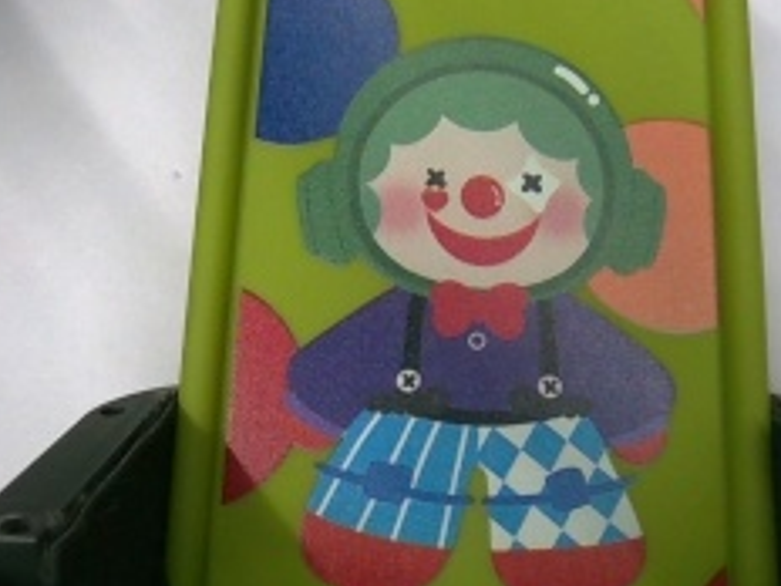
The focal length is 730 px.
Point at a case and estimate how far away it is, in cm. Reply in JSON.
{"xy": [472, 547], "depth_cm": 7.9}
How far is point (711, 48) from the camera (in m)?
0.089
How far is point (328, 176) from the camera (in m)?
0.088
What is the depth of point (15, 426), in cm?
14.2
